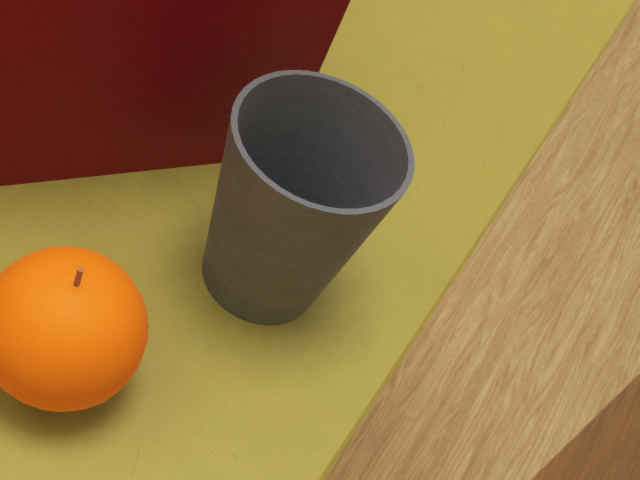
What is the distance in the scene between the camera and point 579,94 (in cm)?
207.2

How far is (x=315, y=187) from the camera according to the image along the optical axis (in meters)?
0.546

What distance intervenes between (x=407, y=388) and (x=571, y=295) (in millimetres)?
370

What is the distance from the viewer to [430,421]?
1.489 meters

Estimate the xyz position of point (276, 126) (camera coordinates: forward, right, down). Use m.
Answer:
(0.520, -0.021, -0.054)

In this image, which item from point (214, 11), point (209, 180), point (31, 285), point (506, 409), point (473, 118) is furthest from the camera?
point (506, 409)

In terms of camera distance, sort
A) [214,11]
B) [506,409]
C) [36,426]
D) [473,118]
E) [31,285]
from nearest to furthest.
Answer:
[31,285]
[36,426]
[214,11]
[473,118]
[506,409]

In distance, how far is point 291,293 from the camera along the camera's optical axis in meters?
0.512

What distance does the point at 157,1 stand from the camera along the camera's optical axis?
0.481 meters

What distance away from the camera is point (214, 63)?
52.9cm

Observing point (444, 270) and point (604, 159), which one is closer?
point (444, 270)

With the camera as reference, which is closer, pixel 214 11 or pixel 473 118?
pixel 214 11

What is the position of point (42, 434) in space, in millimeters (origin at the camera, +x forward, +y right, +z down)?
(465, -117, 82)

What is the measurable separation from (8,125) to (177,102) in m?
0.083

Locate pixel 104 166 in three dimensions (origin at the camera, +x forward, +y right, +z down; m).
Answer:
(0.558, -0.110, -0.037)

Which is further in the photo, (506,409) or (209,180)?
(506,409)

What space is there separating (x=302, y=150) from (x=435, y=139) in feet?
0.507

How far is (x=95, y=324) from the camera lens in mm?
435

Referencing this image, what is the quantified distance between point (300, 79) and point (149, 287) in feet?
0.407

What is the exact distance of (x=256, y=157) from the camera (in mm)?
529

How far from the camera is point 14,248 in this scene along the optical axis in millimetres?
518

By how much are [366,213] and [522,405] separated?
1156 mm

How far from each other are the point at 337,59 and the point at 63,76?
23.0 centimetres
